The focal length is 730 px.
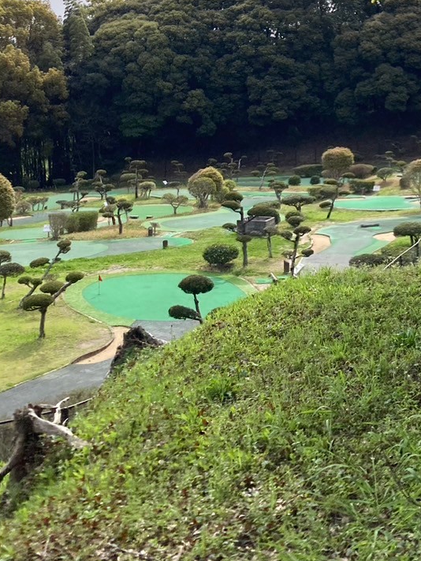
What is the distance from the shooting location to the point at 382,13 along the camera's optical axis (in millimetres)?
45573

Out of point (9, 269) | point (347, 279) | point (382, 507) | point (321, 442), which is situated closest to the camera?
point (382, 507)

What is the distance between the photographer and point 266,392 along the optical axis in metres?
5.93

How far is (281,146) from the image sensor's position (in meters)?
49.2

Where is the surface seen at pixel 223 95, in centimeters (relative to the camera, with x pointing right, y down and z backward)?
(83, -1210, -4673)

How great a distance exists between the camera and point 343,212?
3045 cm

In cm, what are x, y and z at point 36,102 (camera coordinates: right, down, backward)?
(-1065, -1090, -4426)

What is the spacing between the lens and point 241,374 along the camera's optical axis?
6589mm

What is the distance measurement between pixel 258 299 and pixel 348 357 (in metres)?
3.09

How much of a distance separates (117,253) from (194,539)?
22.9 m

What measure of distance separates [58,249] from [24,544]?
75.0ft

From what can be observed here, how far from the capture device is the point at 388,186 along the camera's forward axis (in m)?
35.6

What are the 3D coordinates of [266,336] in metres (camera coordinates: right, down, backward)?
(0.56, 0.53, -7.40)

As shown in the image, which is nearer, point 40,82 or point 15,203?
point 15,203

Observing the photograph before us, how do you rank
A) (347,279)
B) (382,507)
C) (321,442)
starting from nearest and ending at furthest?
1. (382,507)
2. (321,442)
3. (347,279)

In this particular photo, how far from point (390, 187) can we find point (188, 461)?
31944 mm

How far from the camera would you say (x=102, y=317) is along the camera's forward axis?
65.3 ft

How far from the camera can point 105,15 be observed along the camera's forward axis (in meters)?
52.1

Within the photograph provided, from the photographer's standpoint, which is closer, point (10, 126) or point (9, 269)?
point (9, 269)

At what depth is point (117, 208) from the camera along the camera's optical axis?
31.7 meters

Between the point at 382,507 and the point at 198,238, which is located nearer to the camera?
the point at 382,507

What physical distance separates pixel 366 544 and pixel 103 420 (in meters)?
3.57

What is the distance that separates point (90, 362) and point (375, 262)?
7.01 meters
